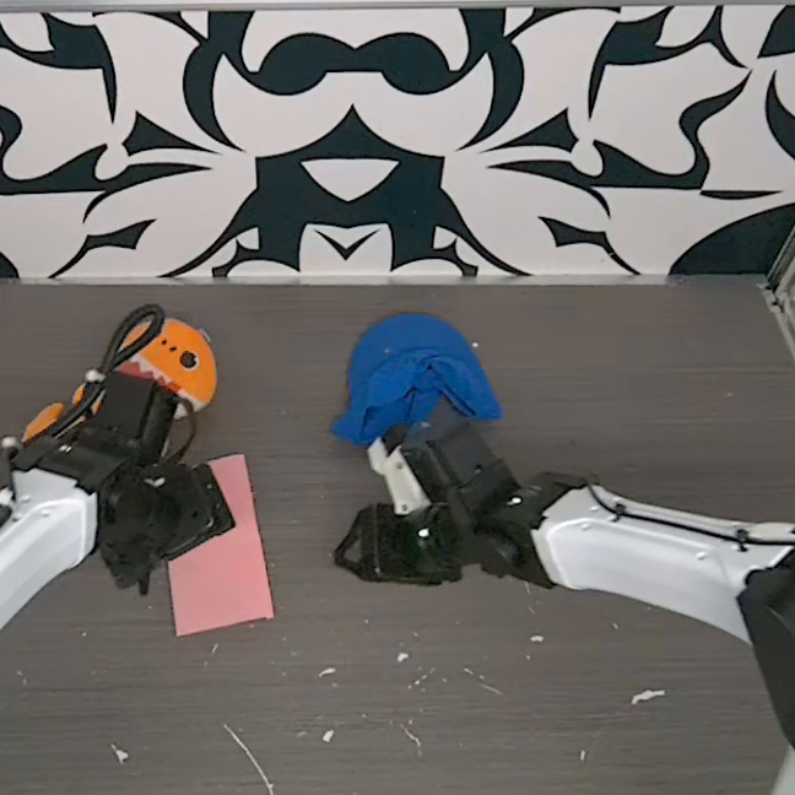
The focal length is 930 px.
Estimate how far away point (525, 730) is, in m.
0.872
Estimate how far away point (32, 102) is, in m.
1.076
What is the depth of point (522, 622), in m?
0.944
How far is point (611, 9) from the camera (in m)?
1.000
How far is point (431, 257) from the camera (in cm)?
126.0
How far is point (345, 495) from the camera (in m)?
1.026
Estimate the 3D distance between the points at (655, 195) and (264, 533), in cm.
66.5
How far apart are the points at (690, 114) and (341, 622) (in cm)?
71.9
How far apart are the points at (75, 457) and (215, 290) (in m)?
0.644
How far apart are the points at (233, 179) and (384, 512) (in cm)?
52.4
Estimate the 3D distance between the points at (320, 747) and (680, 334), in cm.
73.2
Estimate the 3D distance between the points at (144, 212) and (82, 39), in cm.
24.4
